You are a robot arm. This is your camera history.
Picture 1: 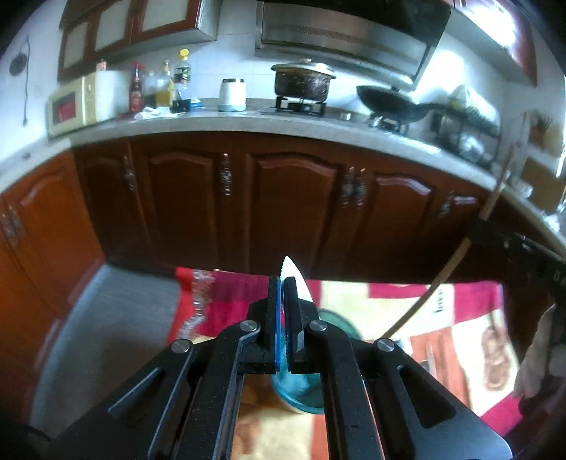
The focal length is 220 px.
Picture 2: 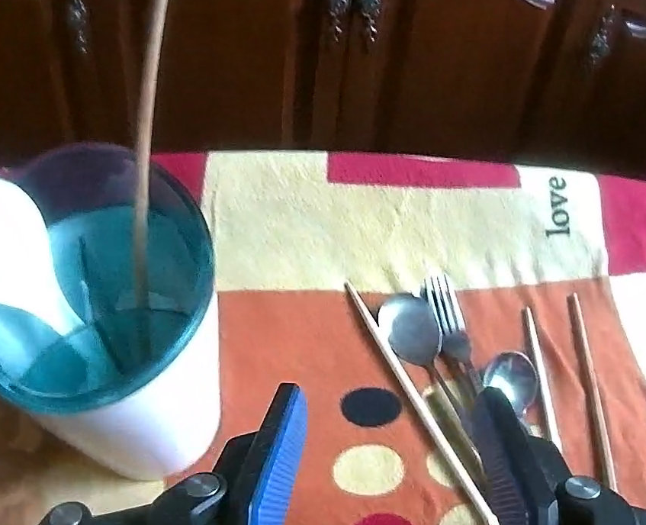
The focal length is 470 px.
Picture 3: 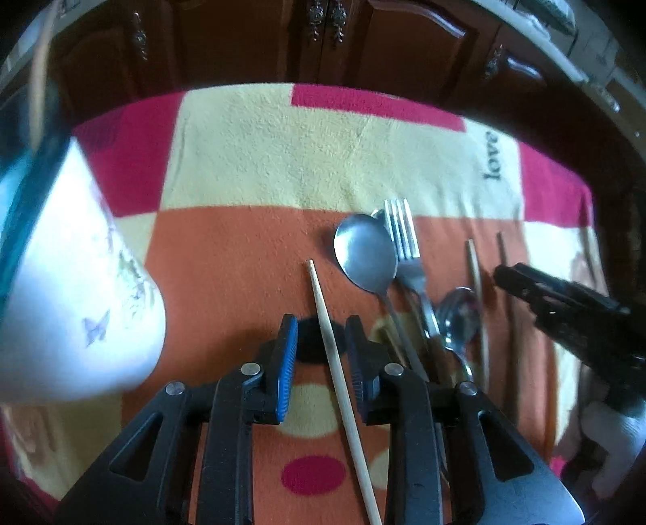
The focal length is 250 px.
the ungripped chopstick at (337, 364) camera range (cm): 12.9
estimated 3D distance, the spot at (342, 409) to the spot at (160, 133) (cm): 23.7
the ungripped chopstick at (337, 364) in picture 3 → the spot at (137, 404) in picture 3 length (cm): 12.6
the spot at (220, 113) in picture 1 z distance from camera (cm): 62.3
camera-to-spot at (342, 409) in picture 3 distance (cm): 11.9
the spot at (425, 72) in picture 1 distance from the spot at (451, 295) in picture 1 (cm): 114.2
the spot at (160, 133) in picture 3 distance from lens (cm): 15.2
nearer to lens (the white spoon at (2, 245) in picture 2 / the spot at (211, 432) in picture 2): white spoon at (2, 245) in picture 2
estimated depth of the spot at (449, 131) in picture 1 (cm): 88.2
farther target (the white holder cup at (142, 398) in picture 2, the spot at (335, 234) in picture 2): spot at (335, 234) in picture 2
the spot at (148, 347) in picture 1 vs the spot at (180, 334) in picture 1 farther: spot at (148, 347) in picture 1
